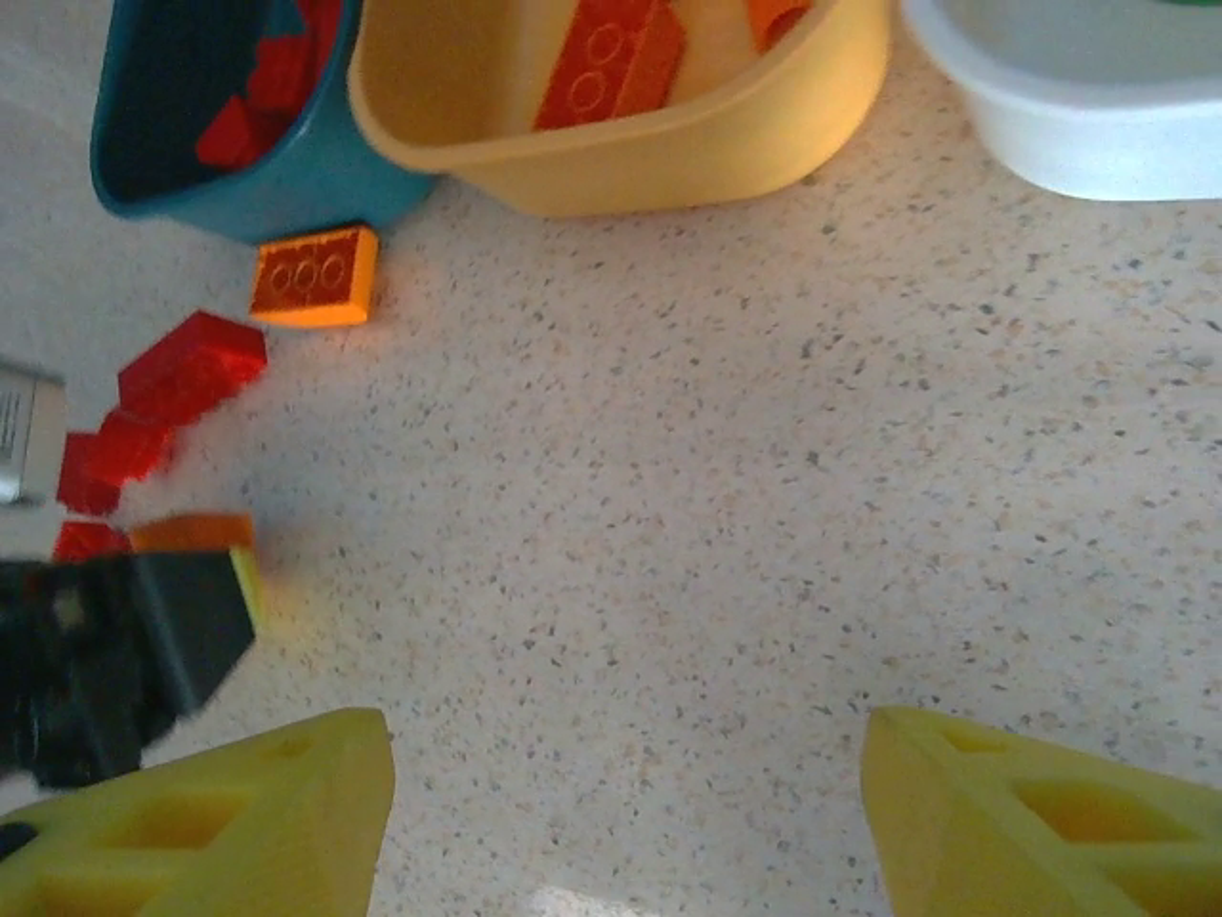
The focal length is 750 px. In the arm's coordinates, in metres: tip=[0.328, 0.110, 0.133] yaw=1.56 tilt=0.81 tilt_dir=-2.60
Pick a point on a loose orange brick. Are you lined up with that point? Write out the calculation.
Loose orange brick: at (316, 274)
Going straight down, the gripper lands at: (846, 676)
Gap right in the picture ≈ -0.191 m
Gap up in the picture ≈ 0.152 m
Picture right, in the arm's axes = (cos(yaw), sin(yaw)) = (cos(1.56), sin(1.56)) = (0.011, 1.000)
Picture up, in the arm's axes = (-sin(yaw), cos(yaw)) = (-1.000, 0.011)
Move = gap right × picture right + gap up × picture up = -0.191 × (0.011, 1.000) + 0.152 × (-1.000, 0.011) = (-0.154, -0.189) m
Goal = tip + move = (0.328, 0.110) + (-0.154, -0.189) = (0.174, -0.079) m
Length of the move = √((-0.154)² + (-0.189)²) = 0.244 m
Lined up (within 0.02 m)? 0.244 ≥ 0.02, so no
